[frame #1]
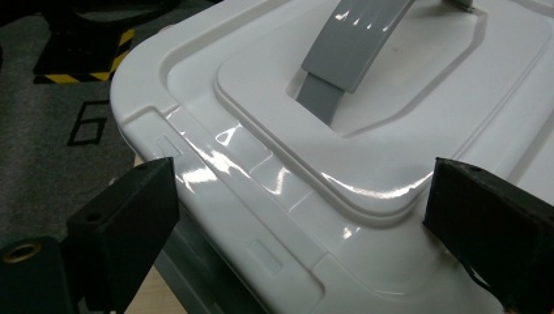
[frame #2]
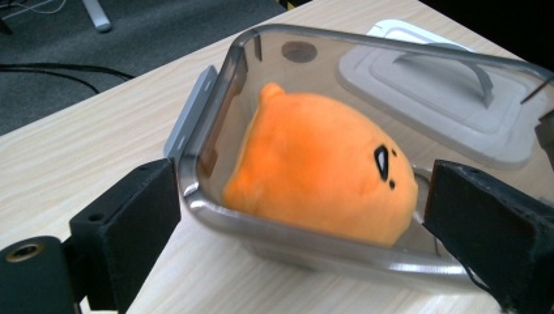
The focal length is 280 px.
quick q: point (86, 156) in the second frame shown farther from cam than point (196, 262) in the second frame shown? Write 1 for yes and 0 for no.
1
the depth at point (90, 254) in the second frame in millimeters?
60 millimeters
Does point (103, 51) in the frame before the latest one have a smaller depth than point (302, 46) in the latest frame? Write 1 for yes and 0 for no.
0
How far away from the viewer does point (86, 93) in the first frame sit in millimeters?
1124 millimeters
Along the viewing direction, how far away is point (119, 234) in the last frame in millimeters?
64 millimeters
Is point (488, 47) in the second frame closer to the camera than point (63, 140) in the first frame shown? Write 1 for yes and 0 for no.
1
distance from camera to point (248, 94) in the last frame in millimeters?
230 millimeters
